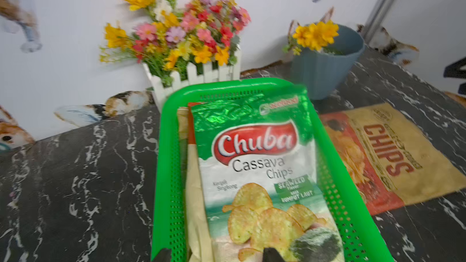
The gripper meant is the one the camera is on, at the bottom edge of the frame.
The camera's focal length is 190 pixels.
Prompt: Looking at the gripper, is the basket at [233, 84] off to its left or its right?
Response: right

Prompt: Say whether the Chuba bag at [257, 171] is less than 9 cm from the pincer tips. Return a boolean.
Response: false

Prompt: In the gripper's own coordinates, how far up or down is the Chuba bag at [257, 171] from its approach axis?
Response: 7.2 cm down

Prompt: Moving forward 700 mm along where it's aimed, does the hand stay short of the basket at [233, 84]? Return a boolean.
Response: false

